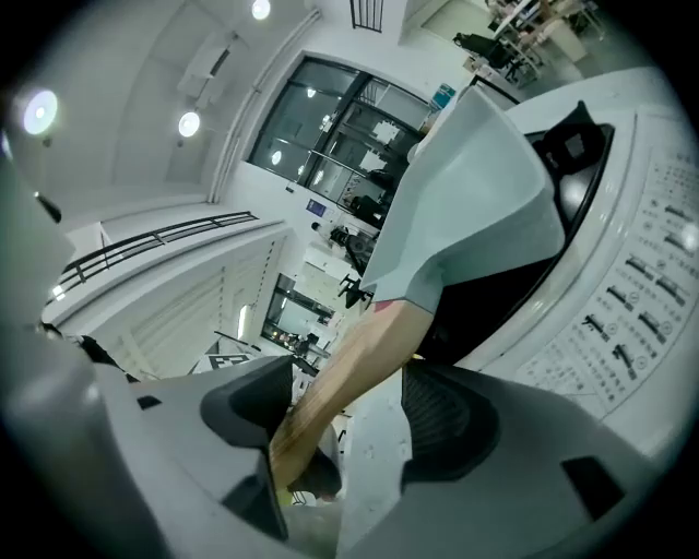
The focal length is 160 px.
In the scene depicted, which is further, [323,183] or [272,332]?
[272,332]

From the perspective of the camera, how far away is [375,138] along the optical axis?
10.687 ft

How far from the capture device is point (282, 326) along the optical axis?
564.3 cm

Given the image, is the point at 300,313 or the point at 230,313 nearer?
the point at 230,313

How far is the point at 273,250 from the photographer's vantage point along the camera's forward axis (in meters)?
4.40

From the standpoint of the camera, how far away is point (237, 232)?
257.7 centimetres

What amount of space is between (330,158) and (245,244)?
2932 millimetres

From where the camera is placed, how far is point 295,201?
12.876ft

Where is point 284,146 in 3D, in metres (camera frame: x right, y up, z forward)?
(-1.681, 3.512, 3.586)

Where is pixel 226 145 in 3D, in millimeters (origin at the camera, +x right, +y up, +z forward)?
(-3092, 3389, 2977)

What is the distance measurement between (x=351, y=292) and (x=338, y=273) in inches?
75.37

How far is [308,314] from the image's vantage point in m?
5.36

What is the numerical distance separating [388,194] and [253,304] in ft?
16.33

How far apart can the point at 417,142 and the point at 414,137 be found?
0.511ft

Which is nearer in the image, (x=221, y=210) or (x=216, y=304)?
(x=216, y=304)

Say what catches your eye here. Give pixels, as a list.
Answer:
- handle [350,377]

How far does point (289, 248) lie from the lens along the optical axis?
14.585 ft

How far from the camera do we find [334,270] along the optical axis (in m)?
4.13
